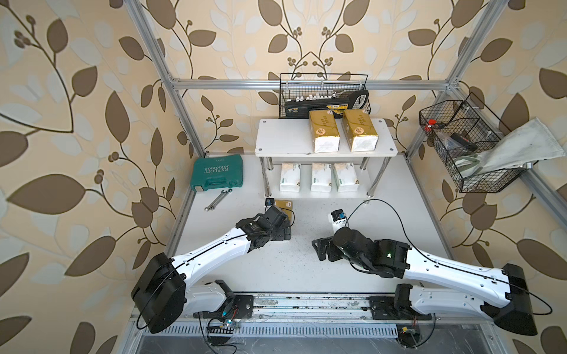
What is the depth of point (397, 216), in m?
0.607
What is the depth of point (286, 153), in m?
0.755
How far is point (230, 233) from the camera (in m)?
0.555
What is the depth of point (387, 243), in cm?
53.3
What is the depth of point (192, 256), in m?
0.472
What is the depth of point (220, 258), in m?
0.495
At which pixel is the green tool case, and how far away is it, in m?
(225, 171), 1.088 m
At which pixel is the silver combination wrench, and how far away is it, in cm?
(211, 207), 101.2 cm
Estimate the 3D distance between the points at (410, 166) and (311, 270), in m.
0.832
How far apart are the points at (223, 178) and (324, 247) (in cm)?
62.7
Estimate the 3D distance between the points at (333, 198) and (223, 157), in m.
0.614
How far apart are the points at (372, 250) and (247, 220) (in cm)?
33.8
